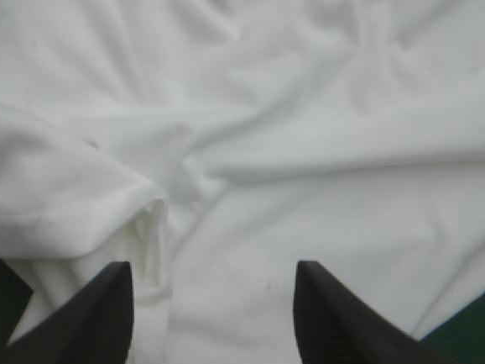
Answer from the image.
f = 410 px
What's the forward offset of the white T-shirt seen at (284, 126) from the fingertips along the tool axis? 13.4 cm
To aim at the white T-shirt seen at (284, 126), where should the TCP go, across and up or down? Right by 4.0 cm, up by 1.6 cm
